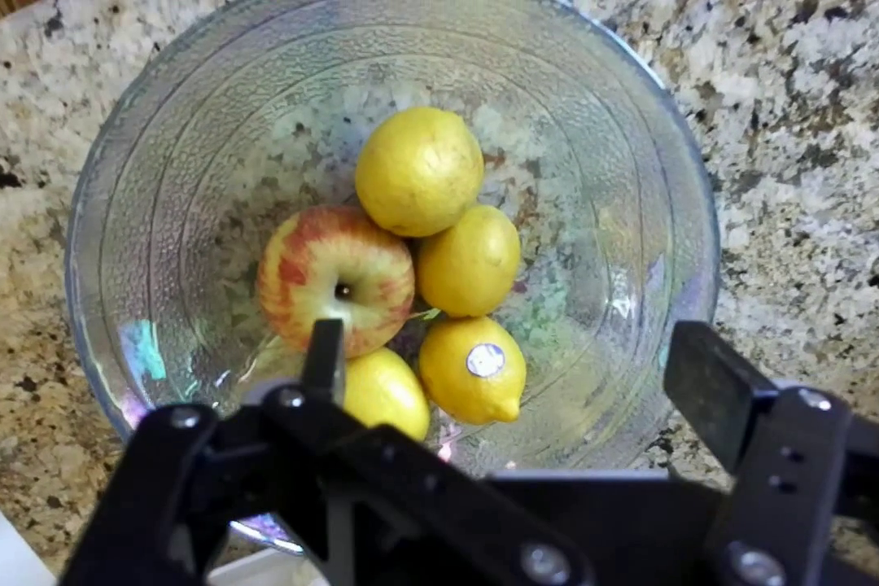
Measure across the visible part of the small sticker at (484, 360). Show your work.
Real size ≈ 2.2 cm
Edge pixels: (465, 360), (505, 360)
Apparent size = 505 - 465 = 40 px
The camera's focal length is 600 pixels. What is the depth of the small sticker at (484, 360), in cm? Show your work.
Distance = focal length * real size / apparent size = 600 * 2.2 / 40 = 33.0 cm
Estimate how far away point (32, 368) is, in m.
0.388
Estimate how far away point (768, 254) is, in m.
0.377
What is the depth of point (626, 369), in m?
0.318
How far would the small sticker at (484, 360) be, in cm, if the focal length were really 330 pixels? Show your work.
Distance = focal length * real size / apparent size = 330 * 2.2 / 40 = 18.2 cm
